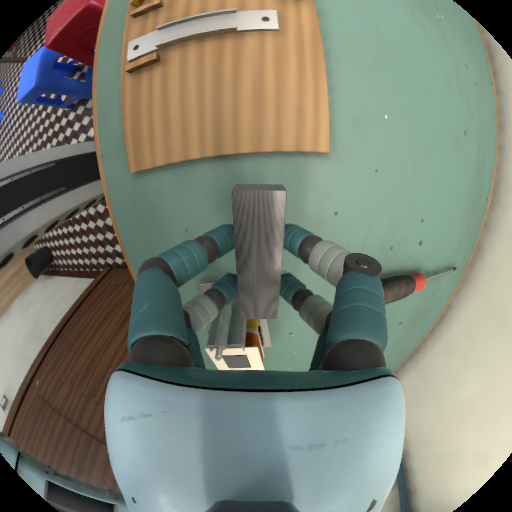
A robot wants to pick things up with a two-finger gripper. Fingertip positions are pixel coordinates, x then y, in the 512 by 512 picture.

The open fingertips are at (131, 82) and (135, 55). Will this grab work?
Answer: Yes

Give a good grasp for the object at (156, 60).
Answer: [[143, 76], [144, 52]]

